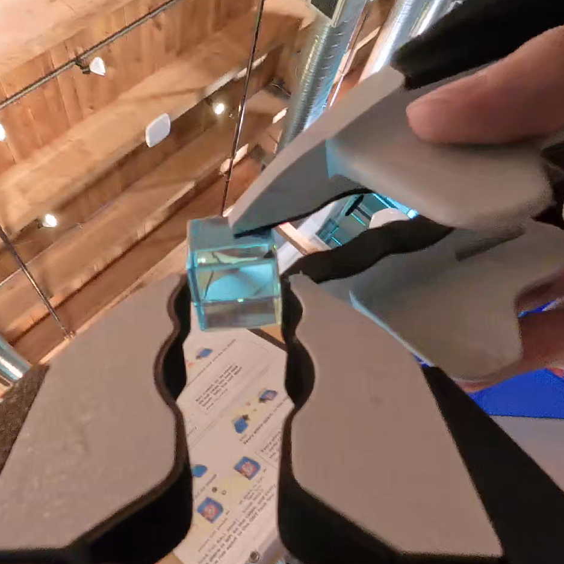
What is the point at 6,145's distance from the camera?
339.2 cm

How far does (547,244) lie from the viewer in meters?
0.15

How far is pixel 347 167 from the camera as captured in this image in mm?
123

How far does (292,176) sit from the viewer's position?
0.13 metres

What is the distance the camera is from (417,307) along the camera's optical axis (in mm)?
145

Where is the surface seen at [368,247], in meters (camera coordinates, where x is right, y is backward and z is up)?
(0.027, -0.159, 0.010)

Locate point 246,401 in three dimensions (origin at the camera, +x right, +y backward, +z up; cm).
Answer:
(-4.8, -62.5, -16.0)

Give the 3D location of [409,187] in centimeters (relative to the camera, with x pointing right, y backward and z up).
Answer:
(2.7, -11.0, 2.0)

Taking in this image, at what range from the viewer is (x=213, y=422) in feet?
2.00

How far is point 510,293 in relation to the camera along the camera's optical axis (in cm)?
14.3

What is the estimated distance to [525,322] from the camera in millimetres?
156

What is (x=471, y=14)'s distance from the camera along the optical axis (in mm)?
125
